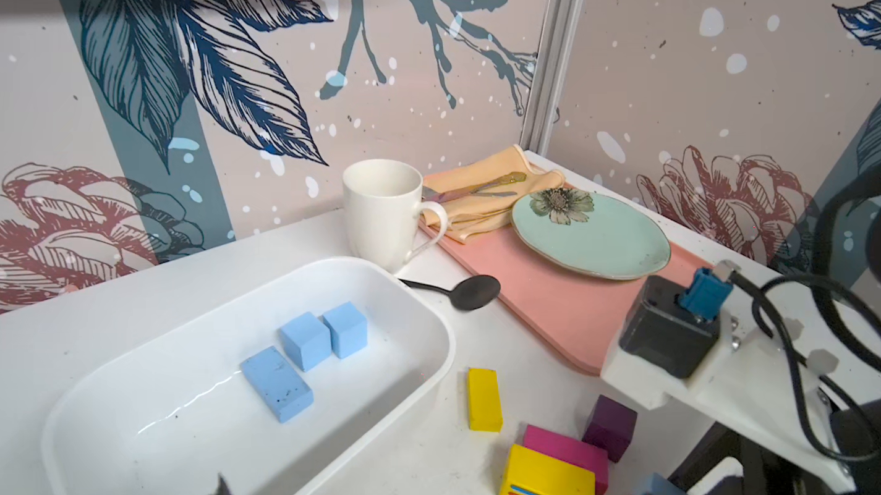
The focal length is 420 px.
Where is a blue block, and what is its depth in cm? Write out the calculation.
Pixel: (270, 373)
Edge pixels: (255, 354), (300, 412)
Size in the image = sqrt((300 - 255)^2 + (412 - 354)^2) = 73 px
True size: about 6.2 cm
Distance = focal length * true size / size in the image = 420 * 6.2 / 73 = 35.7 cm
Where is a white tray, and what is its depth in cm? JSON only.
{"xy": [163, 422], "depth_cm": 31.2}
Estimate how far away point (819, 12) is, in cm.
47.9
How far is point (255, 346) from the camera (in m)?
0.357
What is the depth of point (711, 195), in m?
0.627
